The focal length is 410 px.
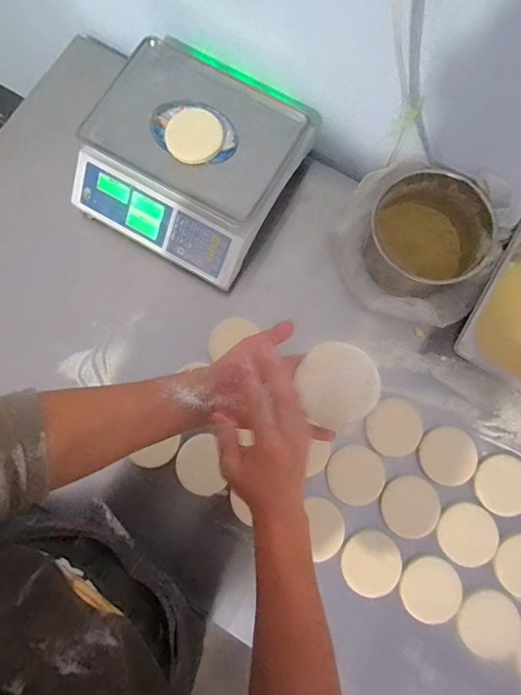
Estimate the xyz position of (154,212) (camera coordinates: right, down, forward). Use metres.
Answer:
(-0.185, -0.237, 0.720)

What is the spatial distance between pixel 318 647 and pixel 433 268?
649 millimetres

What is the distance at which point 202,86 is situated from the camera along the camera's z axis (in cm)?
70.3

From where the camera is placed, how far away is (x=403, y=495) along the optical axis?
0.685 metres

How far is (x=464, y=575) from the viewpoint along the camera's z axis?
0.680 meters

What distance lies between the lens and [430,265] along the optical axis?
0.787 meters

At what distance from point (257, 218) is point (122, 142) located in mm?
265

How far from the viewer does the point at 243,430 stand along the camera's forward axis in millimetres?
405

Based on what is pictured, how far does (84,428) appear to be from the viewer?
0.399 m

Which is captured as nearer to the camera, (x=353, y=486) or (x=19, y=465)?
(x=19, y=465)

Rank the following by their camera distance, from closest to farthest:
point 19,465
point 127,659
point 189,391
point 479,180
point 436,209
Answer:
point 127,659 → point 19,465 → point 189,391 → point 479,180 → point 436,209

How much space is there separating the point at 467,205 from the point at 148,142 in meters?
0.542

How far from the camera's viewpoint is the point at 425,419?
0.727m

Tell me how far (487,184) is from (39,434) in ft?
2.301

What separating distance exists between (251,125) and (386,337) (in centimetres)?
42.9

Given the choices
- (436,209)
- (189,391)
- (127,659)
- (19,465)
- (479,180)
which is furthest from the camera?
(436,209)

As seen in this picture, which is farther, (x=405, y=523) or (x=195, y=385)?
(x=405, y=523)

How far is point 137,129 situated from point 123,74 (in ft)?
0.364

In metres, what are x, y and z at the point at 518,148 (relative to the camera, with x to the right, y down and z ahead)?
(0.380, -0.293, 0.605)

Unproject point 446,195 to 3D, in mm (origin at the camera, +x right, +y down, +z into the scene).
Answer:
(315, -257, 697)

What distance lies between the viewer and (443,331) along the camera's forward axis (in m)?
0.723

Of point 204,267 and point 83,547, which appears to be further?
point 204,267

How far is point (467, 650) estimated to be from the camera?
66.6cm
